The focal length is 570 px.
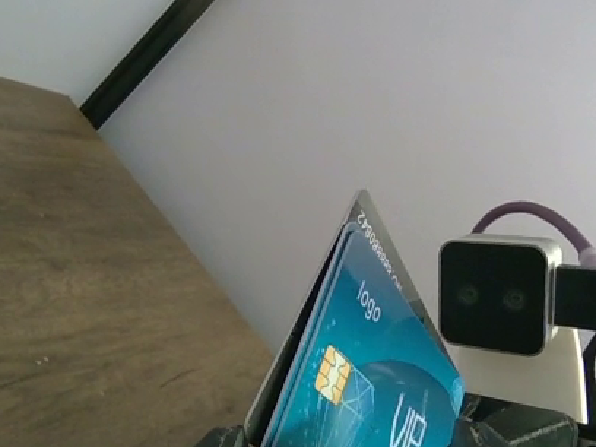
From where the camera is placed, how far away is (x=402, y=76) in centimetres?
76.7

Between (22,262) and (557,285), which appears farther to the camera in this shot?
(22,262)

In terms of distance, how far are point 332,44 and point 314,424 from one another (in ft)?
2.48

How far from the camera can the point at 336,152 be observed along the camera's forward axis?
2.611 feet

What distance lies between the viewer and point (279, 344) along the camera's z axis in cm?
81.6

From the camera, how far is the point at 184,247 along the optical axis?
797 millimetres

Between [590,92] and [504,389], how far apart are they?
590mm

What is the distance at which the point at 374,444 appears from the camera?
121 mm

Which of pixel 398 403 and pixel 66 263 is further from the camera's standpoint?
pixel 66 263

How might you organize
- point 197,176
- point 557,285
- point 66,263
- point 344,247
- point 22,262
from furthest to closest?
1. point 197,176
2. point 66,263
3. point 22,262
4. point 557,285
5. point 344,247

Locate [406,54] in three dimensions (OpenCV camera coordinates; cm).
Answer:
(14.6, -22.5, 76.5)

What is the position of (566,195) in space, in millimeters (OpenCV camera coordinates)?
(334, -36, 689)

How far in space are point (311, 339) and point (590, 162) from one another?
686 millimetres

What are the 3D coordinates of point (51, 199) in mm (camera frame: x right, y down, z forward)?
(-266, -25, 646)

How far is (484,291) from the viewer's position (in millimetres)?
211

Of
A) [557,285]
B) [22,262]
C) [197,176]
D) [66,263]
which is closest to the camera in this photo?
[557,285]

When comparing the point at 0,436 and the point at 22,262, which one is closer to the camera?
the point at 0,436

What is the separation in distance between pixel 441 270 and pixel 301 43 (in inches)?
26.15

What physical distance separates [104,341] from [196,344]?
13.1cm

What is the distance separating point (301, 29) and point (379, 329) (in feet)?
2.49

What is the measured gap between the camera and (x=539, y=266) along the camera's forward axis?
19.8cm

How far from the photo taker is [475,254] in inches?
8.31

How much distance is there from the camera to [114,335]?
0.56m
